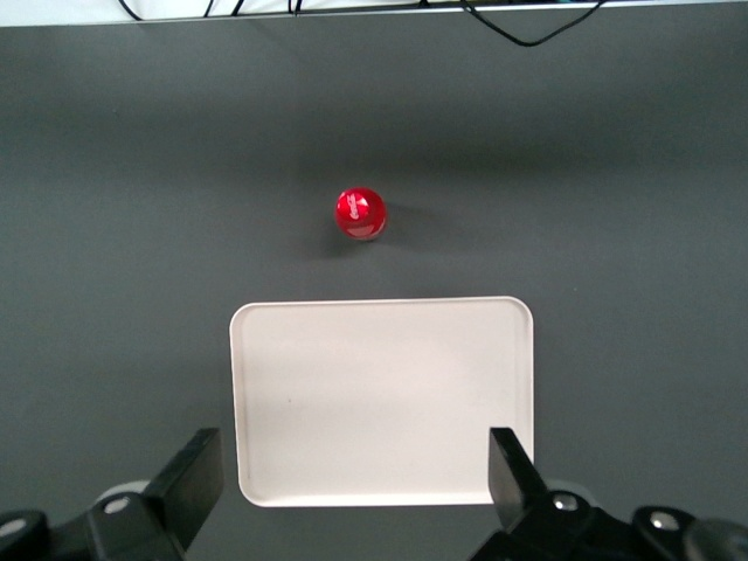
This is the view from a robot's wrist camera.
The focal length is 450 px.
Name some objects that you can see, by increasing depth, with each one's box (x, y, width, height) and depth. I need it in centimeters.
1. red ball: [335, 187, 52, 54]; 41.2 cm
2. white rectangular tray: [230, 297, 303, 209]; 56.8 cm

